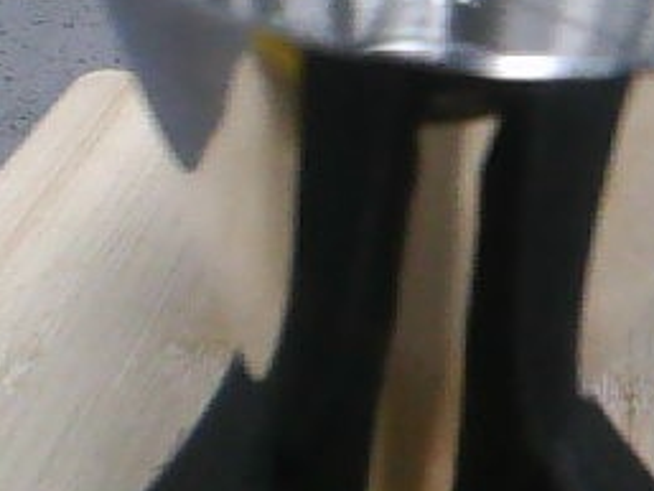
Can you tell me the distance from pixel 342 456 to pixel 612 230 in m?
0.025

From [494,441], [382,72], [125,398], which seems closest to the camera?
[382,72]

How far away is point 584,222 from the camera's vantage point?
65mm

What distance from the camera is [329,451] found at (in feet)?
0.272

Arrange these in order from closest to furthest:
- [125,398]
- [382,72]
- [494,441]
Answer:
[382,72], [494,441], [125,398]

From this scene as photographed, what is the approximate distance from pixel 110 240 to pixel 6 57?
12.3cm

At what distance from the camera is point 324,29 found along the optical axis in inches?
3.59

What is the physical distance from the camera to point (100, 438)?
23.5 centimetres

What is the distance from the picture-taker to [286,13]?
0.089m

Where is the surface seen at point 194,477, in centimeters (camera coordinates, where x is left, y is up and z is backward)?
(0.8, -1.5, -8.5)

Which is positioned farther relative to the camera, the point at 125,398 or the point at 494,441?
the point at 125,398

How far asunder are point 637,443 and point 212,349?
0.083 m

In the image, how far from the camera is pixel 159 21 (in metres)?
0.061

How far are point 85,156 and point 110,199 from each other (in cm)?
1.9

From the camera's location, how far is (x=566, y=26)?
8.8 cm

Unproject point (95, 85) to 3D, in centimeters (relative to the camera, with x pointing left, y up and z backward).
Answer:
(6.1, 4.2, -33.3)

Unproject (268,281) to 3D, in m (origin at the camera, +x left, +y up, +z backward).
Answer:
(0.003, -0.002, -0.070)

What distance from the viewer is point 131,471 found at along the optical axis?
0.229m

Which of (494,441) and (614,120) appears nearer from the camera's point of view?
(614,120)

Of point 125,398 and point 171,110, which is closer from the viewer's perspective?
point 171,110

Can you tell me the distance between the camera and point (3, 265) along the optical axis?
0.272 meters

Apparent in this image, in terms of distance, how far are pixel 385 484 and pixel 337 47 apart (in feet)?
0.128
